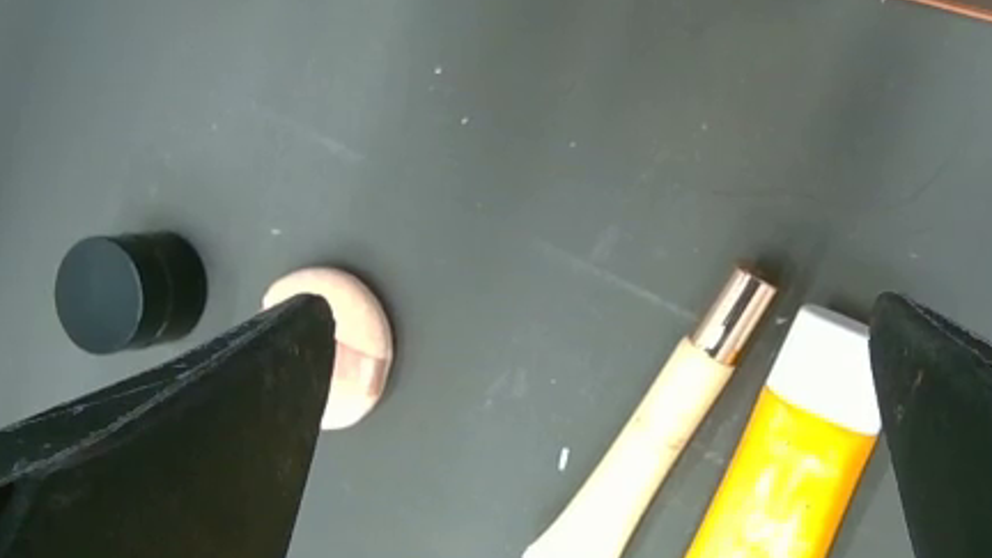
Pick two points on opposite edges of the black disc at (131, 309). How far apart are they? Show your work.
Real size ≈ 4.3 cm
Edges: (126, 236), (135, 350)
Size in pixels = √((135 - 126)² + (350 - 236)²) = 114 px
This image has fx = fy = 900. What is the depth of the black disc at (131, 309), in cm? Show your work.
Distance = focal length × real size / size in pixels = 900 × 4.3 / 114 = 33.9 cm
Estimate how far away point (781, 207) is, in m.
0.284
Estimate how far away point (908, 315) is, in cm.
13.4
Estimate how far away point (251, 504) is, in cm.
11.5
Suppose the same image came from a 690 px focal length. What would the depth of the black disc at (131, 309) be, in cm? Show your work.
Distance = focal length × real size / size in pixels = 690 × 4.3 / 114 = 26.0 cm
